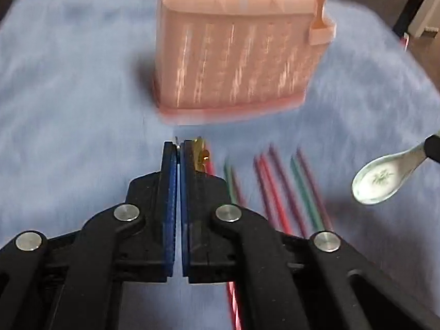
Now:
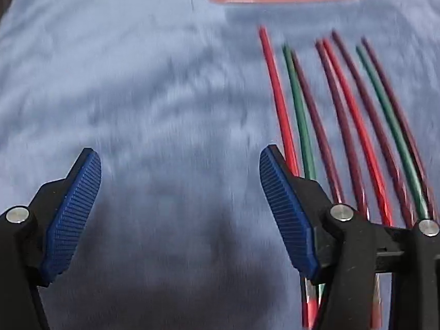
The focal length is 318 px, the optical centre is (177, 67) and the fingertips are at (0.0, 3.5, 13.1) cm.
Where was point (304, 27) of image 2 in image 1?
[245, 144]
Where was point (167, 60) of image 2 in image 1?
[122, 180]
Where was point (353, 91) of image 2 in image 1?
[284, 202]
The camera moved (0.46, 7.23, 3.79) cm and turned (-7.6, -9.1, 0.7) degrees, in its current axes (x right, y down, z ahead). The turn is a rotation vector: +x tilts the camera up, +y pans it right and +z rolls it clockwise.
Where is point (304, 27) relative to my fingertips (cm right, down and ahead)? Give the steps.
In image 1: (245, 144)
Lens distortion: too large to triangulate
Depth by eye ≈ 27.7 cm
Right of the camera ≈ 11.7 cm
Down from the camera ≈ -3.7 cm
Offset = (right, down, depth) - fingertips = (11.7, -3.7, 27.7) - (0.0, 3.5, 13.1) = (11.7, -7.2, 14.6) cm
If I closed now, would that point be between the fingertips? no
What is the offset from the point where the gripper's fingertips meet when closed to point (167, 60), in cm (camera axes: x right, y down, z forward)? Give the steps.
In image 1: (122, 180)
Lens distortion: too large to triangulate
Depth by eye ≈ 25.5 cm
Right of the camera = (x - centre x) · depth / focal length = (167 - 177) · 25.5 / 318 = -0.8 cm
Down from the camera = (y - centre y) · depth / focal length = (60 - 67) · 25.5 / 318 = -0.6 cm
Offset = (right, down, depth) - fingertips = (-0.8, -0.6, 25.5) - (0.0, 3.5, 13.1) = (-0.8, -4.1, 12.4) cm
If I closed now, would that point be between the fingertips? no
